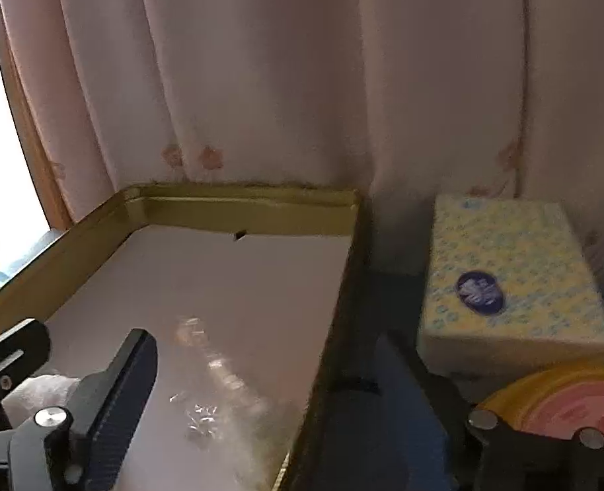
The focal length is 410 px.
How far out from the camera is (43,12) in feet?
0.69

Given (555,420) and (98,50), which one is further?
(98,50)

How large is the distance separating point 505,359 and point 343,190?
0.496ft

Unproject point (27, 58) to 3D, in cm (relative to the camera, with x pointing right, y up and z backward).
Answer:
(-19.9, 13.8, -22.6)

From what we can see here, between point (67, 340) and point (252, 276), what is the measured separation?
0.13 meters

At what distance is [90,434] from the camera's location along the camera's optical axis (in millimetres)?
67

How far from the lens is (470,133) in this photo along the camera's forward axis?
0.22 m

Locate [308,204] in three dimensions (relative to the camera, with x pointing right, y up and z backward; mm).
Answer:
(5, 28, -276)

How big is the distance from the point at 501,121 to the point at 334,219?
12.8 centimetres

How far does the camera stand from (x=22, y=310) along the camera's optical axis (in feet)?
0.69

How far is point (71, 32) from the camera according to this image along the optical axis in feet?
0.71

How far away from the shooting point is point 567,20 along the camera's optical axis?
161 millimetres

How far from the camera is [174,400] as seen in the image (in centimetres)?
18.3

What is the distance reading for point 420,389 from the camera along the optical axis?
0.09 meters

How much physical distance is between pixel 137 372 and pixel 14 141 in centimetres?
43.8

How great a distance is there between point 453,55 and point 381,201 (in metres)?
0.10

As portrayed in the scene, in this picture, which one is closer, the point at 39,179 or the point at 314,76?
the point at 314,76

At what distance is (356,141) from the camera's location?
0.24 meters

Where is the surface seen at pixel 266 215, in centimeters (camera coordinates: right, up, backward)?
(-2.5, 2.1, -29.1)

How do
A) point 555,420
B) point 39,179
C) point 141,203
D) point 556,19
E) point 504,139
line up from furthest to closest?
point 39,179
point 141,203
point 504,139
point 556,19
point 555,420

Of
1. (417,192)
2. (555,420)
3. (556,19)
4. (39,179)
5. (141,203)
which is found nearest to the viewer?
(555,420)

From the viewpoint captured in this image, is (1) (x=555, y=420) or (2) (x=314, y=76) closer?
(1) (x=555, y=420)

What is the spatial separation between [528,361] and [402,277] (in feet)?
0.41
